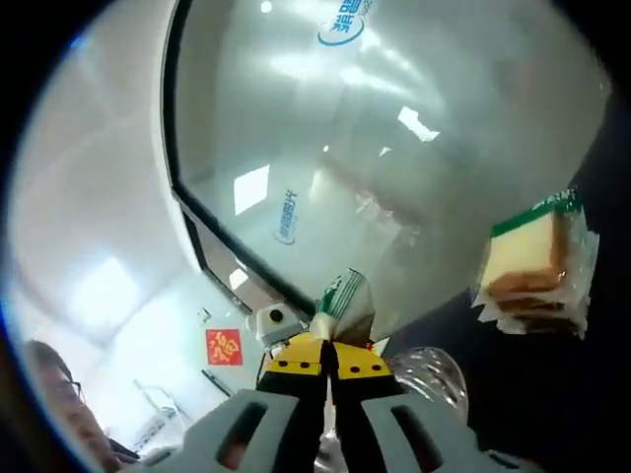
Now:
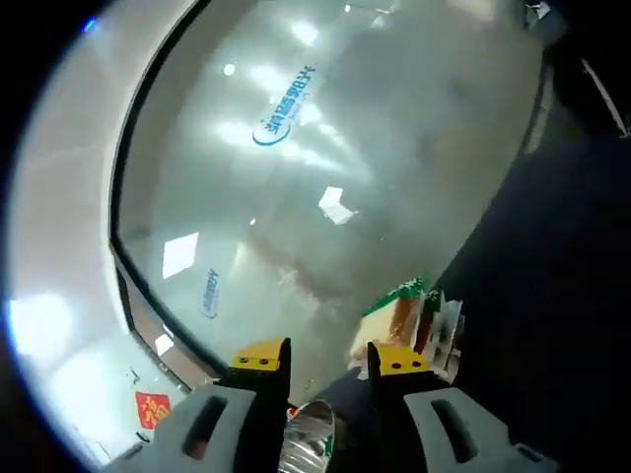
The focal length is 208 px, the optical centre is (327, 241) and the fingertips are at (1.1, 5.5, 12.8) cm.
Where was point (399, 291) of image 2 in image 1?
[550, 204]
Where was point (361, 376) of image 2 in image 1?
[482, 317]
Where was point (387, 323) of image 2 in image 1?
[542, 246]
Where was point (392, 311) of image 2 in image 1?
[548, 230]
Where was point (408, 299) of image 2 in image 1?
[562, 215]
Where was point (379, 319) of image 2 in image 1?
[522, 241]
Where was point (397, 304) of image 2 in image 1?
[552, 220]
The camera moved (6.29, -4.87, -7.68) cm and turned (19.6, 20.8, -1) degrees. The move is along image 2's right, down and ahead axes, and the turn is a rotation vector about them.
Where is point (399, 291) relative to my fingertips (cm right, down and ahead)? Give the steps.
Match in image 1: (550, 204)
Lens distortion: too large to triangulate
Depth by eye ≈ 24.7 cm
Right of the camera ≈ 9.2 cm
Down from the camera ≈ 6.2 cm
From the fingertips = (right, down, depth) − fingertips = (9.2, 6.2, 24.7) − (1.1, 5.5, 12.8) = (8.1, 0.7, 11.9) cm
Would closing now pinch that exact spot? no
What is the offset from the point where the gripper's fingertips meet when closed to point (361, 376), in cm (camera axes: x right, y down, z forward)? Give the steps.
Match in image 1: (482, 317)
Lens distortion: too large to triangulate
Depth by eye ≈ 27.8 cm
Right of the camera ≈ 5.4 cm
Down from the camera ≈ 21.5 cm
From the fingertips = (right, down, depth) − fingertips = (5.4, 21.5, 27.8) − (1.1, 5.5, 12.8) = (4.3, 16.0, 15.0) cm
Would closing now pinch that exact spot? no
